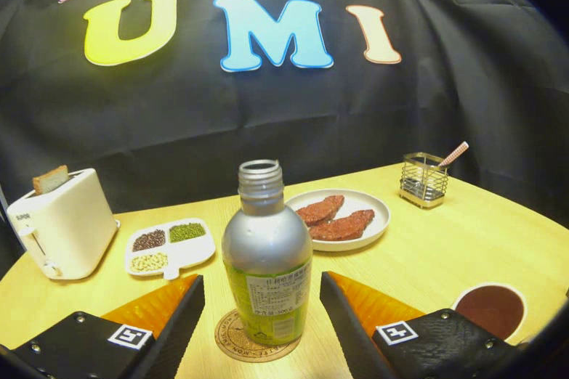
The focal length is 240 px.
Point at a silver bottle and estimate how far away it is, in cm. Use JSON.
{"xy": [267, 255], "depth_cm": 12.8}
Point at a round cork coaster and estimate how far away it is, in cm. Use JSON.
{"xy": [252, 348], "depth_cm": 17.6}
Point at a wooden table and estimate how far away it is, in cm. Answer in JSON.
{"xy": [444, 255], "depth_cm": 25.9}
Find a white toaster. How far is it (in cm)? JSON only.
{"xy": [65, 224], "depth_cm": 24.8}
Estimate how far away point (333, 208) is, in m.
0.411
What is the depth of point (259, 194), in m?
0.130
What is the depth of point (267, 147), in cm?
63.7
